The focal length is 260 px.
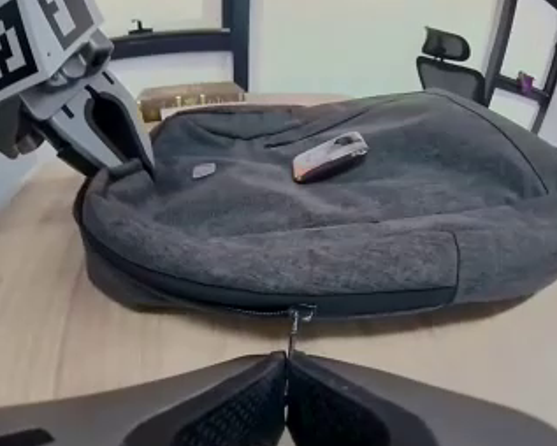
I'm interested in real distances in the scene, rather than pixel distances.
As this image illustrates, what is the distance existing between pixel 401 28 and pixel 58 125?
5.299 feet

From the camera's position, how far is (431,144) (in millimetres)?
194

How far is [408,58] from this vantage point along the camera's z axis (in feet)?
4.146

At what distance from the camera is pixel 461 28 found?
1187 millimetres

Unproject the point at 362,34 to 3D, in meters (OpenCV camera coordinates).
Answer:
(0.423, -0.969, 1.155)

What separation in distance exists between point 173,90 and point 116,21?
90.6 cm

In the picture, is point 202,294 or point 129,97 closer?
point 202,294

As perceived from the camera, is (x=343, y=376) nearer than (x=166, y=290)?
Yes

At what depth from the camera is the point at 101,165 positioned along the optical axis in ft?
0.645

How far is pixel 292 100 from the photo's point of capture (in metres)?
0.643

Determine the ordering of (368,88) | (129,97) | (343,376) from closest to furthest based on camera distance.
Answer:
(343,376)
(129,97)
(368,88)

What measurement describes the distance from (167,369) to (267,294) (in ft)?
0.244

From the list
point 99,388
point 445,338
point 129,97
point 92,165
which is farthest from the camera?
point 129,97

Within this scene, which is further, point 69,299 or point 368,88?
point 368,88

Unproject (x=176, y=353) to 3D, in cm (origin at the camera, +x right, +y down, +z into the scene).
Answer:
(-6.0, 7.6, 14.2)

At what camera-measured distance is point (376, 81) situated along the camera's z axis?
1.322m

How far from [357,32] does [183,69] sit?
2.879 feet

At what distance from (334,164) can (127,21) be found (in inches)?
53.42

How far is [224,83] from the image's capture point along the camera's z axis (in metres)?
0.584

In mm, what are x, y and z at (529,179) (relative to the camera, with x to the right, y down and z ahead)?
(181, -31, 146)

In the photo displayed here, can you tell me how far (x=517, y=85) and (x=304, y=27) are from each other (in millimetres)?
1699

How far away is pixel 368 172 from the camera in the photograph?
206mm

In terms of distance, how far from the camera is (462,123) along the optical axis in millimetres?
190
